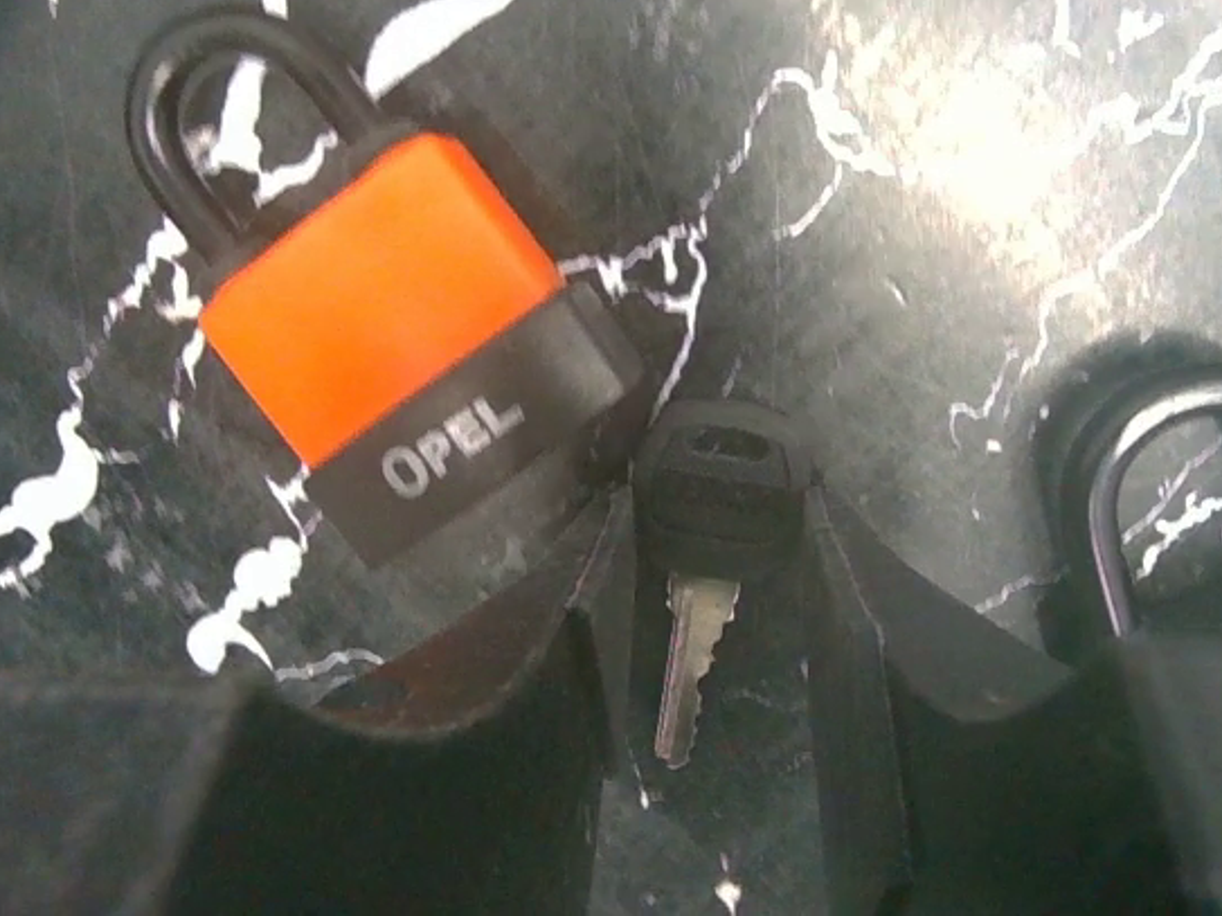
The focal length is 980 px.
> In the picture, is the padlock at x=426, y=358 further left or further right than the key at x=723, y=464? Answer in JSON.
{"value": "left"}
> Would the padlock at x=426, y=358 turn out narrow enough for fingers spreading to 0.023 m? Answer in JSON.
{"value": false}
